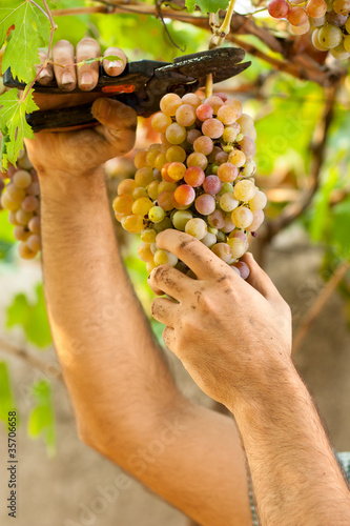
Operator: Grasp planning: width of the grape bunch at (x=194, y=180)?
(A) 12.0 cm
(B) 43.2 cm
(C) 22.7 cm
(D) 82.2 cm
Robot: A
